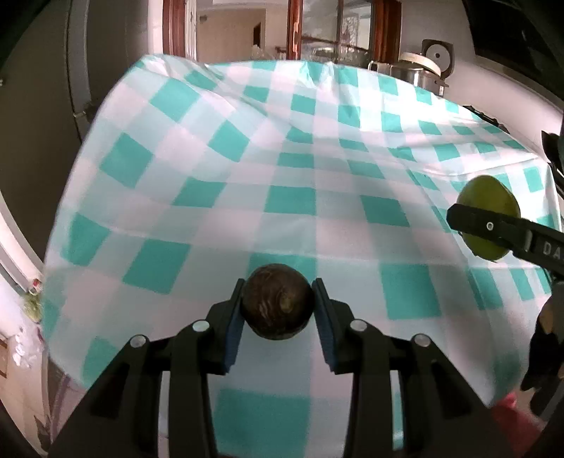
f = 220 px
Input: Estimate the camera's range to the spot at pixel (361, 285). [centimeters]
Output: 16 cm.
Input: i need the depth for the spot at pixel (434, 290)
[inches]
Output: 6 in.
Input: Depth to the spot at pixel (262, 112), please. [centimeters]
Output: 35 cm.
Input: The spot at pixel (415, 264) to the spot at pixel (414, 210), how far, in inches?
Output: 4 in.
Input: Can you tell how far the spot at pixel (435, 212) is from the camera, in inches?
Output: 9 in.
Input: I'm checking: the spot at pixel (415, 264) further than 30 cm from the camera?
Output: Nope.
